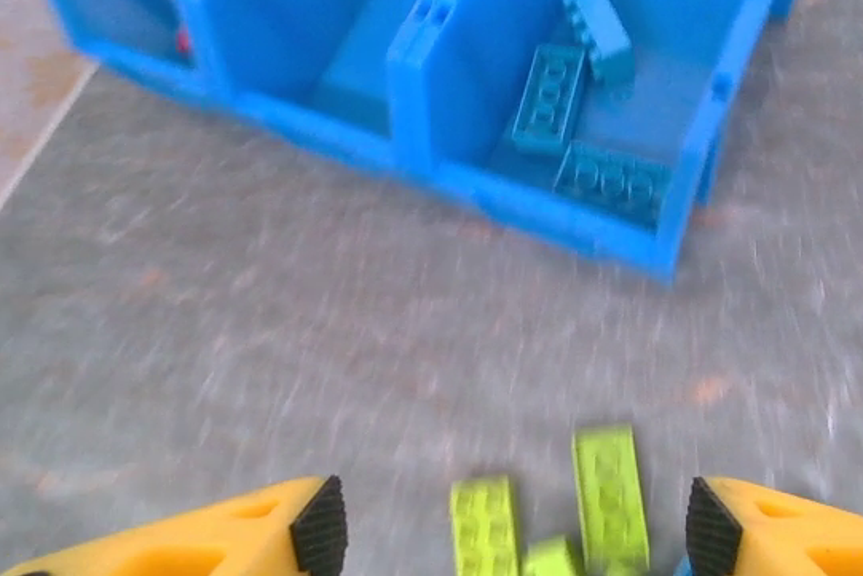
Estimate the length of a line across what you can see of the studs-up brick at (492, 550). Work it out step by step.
Actual size ≈ 3.3 cm
Endpoints: (455, 554), (517, 548)
Size in the image = √((517 − 455)² + (554 − 548)²) = 62 px
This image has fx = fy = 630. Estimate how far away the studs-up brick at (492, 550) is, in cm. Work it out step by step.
Depth = focal length × actual size / size in the image = 630 × 3.3 / 62 = 33.5 cm
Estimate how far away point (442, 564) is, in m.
0.338
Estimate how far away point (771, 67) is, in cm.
38.3
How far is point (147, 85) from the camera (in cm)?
45.9
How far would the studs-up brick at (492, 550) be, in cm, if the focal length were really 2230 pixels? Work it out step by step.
Depth = focal length × actual size / size in the image = 2230 × 3.3 / 62 = 118.7 cm
